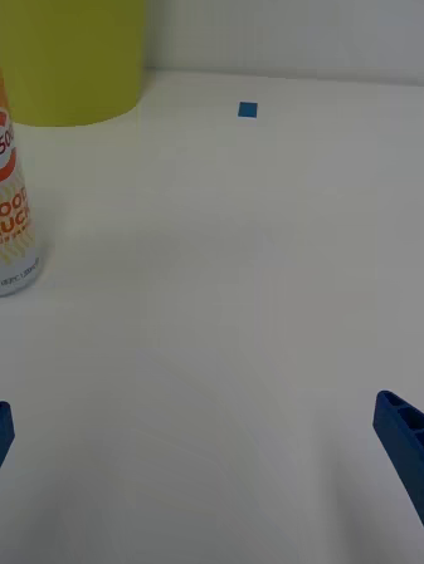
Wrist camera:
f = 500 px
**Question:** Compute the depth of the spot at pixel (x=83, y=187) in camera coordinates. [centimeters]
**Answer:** 37.8 centimeters, roughly.

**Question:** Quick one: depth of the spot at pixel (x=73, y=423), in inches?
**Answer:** Maybe 8.9 inches.

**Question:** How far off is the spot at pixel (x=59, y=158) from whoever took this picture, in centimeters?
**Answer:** It's roughly 41.1 centimeters from the lens.

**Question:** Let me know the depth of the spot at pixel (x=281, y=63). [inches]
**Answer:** Depth: 22.7 inches.

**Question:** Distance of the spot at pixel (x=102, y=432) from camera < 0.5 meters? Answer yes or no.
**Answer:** Yes.

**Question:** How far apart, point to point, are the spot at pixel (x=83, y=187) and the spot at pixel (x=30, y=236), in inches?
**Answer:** The distance is about 4.3 inches.

